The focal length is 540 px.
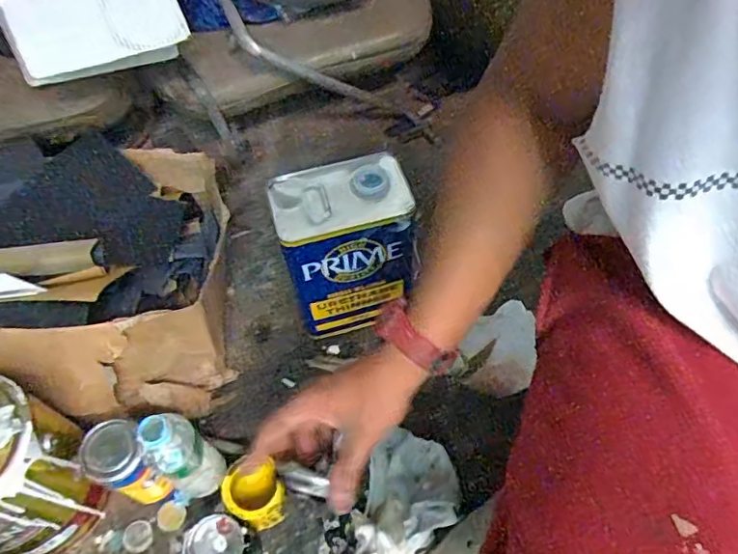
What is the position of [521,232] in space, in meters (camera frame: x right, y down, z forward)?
(0.122, -0.036, 0.435)

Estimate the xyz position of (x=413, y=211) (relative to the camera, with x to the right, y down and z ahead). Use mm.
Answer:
(52, -76, 637)

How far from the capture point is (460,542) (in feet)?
2.069

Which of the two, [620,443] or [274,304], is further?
[274,304]

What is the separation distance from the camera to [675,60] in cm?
22.2

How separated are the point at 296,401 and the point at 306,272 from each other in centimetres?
23.4

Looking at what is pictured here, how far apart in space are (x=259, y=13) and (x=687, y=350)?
30.41 inches

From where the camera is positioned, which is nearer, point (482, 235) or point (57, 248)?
point (482, 235)

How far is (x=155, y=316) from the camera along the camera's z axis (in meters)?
0.643

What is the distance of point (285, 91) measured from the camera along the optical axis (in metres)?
0.922

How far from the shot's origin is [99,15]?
0.689 m

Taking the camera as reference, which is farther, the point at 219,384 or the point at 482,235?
the point at 219,384

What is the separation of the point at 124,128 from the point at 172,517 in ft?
1.949

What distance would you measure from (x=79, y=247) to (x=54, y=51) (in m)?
0.247

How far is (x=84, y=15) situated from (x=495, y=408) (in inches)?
28.97

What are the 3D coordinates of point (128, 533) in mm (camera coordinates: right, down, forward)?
(-301, 321, 683)

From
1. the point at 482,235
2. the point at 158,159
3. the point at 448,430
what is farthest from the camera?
the point at 158,159

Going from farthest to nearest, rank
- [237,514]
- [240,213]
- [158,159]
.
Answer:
[240,213] > [158,159] > [237,514]

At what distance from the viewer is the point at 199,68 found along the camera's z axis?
86.0cm

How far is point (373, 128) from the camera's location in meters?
1.069

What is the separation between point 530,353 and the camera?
0.810 metres

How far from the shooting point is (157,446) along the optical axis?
21.48 inches

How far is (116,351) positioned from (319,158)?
548mm
